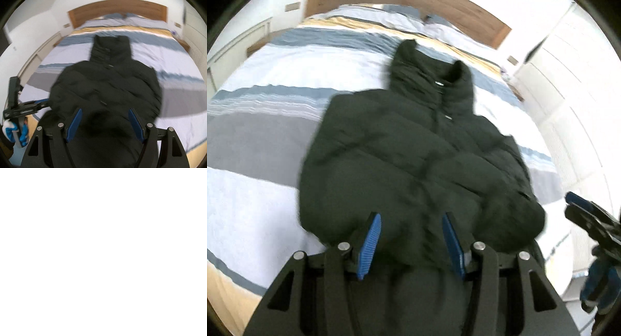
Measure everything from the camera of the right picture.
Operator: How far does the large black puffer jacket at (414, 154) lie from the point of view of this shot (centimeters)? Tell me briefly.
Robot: The large black puffer jacket at (414, 154) is at a depth of 21.0 cm.
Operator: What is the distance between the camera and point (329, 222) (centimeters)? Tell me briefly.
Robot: From where the picture was taken, point (329, 222) is about 14.8 cm away.
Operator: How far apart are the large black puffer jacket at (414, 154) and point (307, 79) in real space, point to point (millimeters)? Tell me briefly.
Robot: The large black puffer jacket at (414, 154) and point (307, 79) are 407 mm apart.
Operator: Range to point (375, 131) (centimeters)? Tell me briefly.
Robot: Relative to the camera, point (375, 131) sits at a depth of 21.7 cm.
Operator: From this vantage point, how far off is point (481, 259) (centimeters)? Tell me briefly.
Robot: The camera sees point (481, 259) at a depth of 6.4 cm.
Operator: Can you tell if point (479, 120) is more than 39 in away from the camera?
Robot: No
